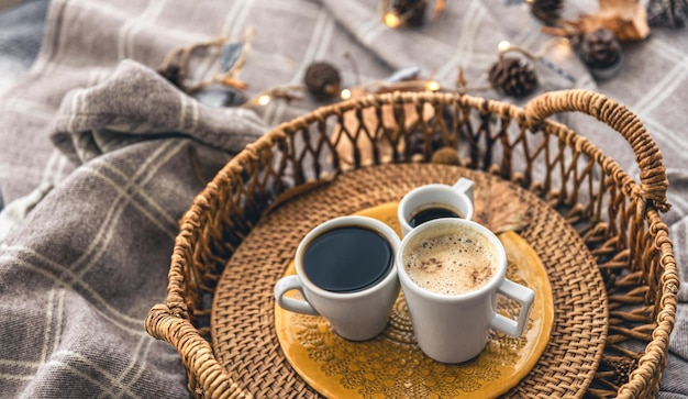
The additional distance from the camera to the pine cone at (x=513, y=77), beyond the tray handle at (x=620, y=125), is 0.250 meters.
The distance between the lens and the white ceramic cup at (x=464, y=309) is 0.752 meters.
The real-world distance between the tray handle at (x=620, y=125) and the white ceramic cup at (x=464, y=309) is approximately 0.185 meters.
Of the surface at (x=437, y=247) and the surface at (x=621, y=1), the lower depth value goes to the surface at (x=437, y=247).
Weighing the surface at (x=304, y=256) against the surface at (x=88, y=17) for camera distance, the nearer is the surface at (x=304, y=256).
